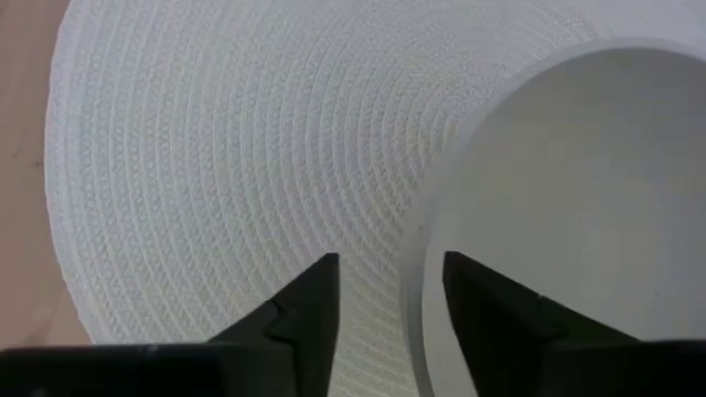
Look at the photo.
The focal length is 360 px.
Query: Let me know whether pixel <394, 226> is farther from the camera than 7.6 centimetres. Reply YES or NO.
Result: YES
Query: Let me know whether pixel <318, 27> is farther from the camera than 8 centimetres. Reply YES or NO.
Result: YES
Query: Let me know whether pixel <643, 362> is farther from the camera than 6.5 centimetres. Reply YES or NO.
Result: NO
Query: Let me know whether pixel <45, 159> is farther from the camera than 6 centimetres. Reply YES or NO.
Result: YES
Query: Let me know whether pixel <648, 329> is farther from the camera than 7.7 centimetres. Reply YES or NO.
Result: YES
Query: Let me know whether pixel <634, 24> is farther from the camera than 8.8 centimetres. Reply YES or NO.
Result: YES
